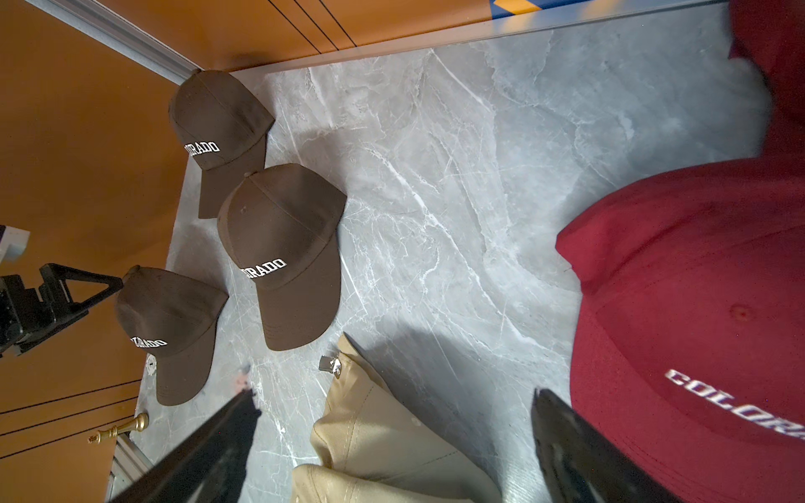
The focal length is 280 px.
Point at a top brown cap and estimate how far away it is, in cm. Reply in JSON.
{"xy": [222, 121], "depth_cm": 43.3}
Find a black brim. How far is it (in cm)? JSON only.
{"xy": [222, 179], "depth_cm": 47.2}
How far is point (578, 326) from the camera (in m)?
0.246
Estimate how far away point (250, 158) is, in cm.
46.9
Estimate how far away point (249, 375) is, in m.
0.441
